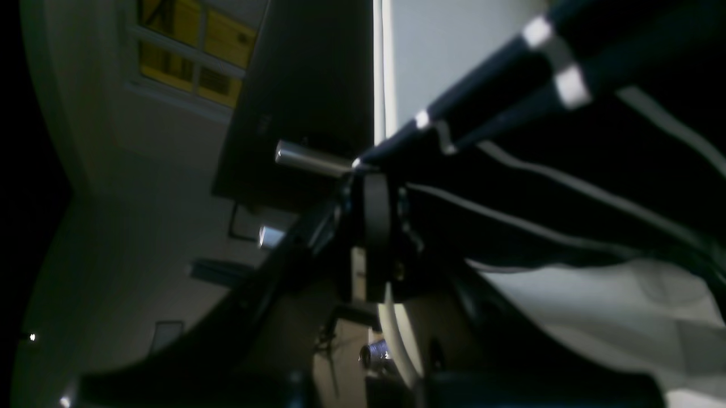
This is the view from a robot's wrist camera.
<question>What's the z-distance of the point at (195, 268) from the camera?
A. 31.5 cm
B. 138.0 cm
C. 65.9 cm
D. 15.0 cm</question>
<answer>A</answer>
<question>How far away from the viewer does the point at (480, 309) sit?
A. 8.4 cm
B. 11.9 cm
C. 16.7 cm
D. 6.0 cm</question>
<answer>D</answer>
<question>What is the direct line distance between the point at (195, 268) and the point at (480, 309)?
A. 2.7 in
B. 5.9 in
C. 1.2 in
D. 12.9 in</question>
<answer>D</answer>
